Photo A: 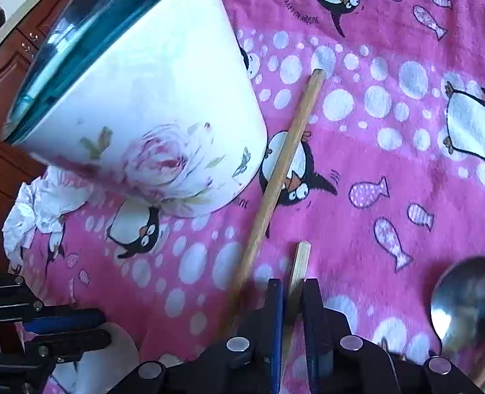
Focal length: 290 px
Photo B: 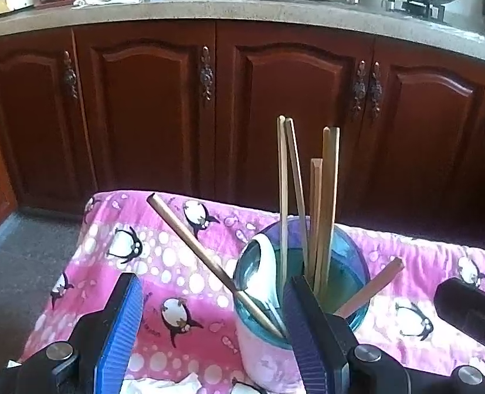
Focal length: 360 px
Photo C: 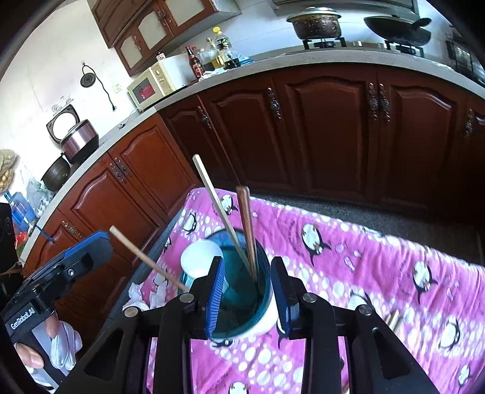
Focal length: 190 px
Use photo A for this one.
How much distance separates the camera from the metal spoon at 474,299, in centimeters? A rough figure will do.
8 cm
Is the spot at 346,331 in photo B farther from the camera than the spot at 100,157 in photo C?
no
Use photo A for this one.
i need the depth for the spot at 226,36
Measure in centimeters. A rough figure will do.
11 cm
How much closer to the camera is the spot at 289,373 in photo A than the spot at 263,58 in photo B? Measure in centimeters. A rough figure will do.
75 cm
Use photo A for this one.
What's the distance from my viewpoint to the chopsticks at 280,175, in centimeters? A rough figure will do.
15 cm
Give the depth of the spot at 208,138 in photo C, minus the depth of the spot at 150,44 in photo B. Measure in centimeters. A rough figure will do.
14 cm
